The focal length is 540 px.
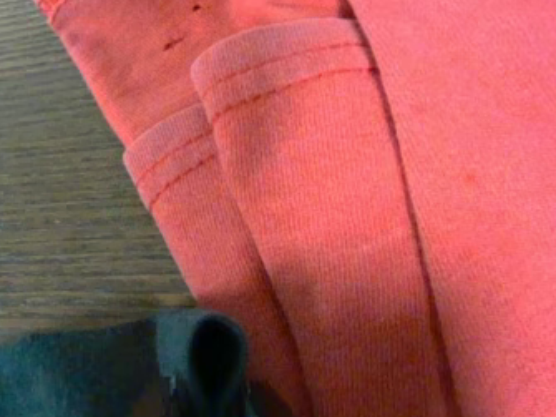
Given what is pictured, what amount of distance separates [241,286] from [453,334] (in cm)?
3.7

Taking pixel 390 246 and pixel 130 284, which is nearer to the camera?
pixel 390 246

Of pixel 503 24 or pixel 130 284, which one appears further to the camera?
pixel 130 284

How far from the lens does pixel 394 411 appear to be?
0.294ft

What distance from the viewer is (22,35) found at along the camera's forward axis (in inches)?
6.06

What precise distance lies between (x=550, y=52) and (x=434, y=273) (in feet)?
0.14

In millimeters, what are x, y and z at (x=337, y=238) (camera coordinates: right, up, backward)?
(10, -5, -96)

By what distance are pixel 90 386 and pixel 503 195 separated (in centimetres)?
9.0

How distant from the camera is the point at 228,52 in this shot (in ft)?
0.35

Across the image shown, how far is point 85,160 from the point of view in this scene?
0.445 ft

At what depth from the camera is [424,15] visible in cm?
10.6

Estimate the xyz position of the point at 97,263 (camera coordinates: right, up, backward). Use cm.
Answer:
(-4.4, -1.3, -12.6)

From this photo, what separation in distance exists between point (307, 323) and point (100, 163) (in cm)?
7.2

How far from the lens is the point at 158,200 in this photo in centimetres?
11.4

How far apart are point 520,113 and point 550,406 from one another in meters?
0.05

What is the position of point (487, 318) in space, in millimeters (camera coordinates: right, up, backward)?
(31, -17, -87)

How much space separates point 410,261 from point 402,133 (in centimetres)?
2.2

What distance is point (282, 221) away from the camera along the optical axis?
0.10 meters

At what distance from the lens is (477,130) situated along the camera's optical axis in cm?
9.5

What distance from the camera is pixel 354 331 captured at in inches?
3.63
